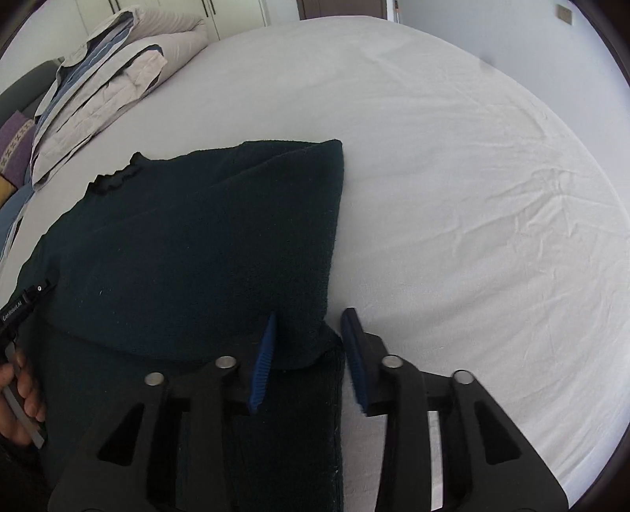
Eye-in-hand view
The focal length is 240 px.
Checking: how far is pixel (278, 301) from my camera right now? Roughly is fine.
approximately 0.12 metres
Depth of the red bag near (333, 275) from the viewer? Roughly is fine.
I can't answer that: there isn't a red bag in the photo.
How far off is pixel (439, 240) from whoever took this picture? Roughly is fine.
approximately 0.14 metres
Pick the farther one: the sweater near (197, 244) or pixel (184, 388).
the sweater near (197, 244)
